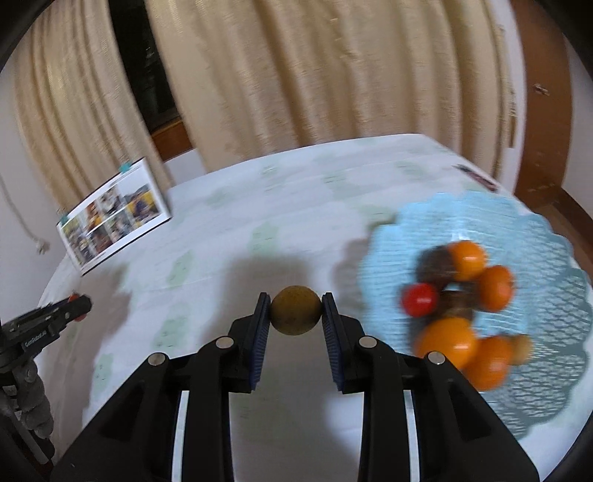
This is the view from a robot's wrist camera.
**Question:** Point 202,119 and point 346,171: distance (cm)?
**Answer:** ~48.2 cm

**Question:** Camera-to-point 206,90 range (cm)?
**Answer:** ~53.3 cm

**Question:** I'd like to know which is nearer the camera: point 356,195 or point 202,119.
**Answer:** Point 356,195

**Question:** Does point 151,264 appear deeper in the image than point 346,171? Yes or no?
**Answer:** No

